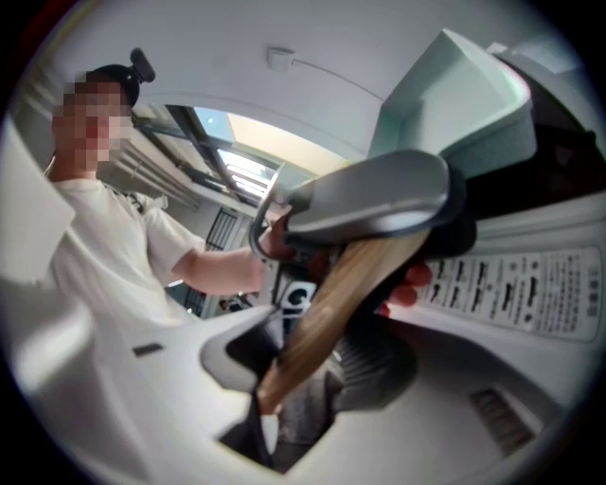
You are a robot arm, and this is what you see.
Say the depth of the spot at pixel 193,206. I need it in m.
4.49 meters
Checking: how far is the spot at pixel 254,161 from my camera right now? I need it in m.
1.58 meters
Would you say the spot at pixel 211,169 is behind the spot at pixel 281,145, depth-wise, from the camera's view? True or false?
True
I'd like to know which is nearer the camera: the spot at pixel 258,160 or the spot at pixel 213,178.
The spot at pixel 258,160
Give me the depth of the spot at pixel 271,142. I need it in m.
1.25 meters
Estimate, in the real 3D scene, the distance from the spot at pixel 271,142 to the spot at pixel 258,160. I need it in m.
0.37 meters
